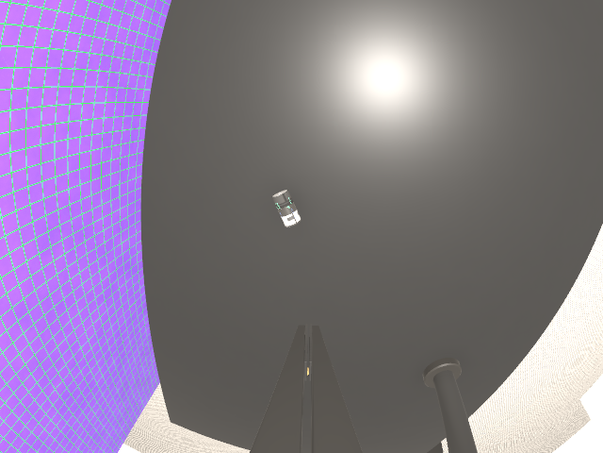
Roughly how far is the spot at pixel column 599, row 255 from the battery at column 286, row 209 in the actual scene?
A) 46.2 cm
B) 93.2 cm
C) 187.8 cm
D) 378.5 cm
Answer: C
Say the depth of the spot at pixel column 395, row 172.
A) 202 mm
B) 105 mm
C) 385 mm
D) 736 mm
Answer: C
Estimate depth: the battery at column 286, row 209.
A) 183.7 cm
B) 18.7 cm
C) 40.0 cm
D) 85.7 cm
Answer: C
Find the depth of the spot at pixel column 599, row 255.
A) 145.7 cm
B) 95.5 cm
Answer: B
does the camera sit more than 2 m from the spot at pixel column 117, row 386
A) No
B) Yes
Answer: A
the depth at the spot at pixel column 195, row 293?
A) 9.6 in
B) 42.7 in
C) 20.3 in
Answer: C
